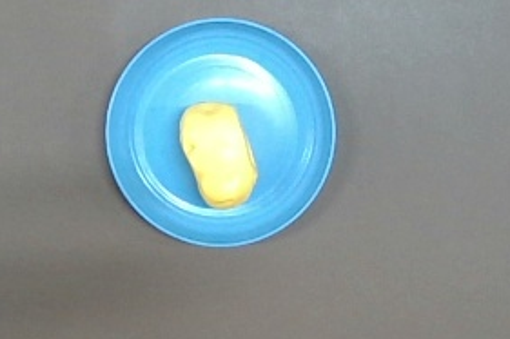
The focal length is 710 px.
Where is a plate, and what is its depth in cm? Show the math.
Position in the image: (235, 62)
Edges: (106, 132), (334, 132)
Size in pixels = 334 - 106 = 228 px
True size ≈ 19.8 cm
Distance from the camera = focal length × true size / size in pixels = 710 × 19.8 / 228 = 61.7 cm
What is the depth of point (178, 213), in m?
0.623
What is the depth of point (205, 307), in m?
0.641
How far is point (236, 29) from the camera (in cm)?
60.5
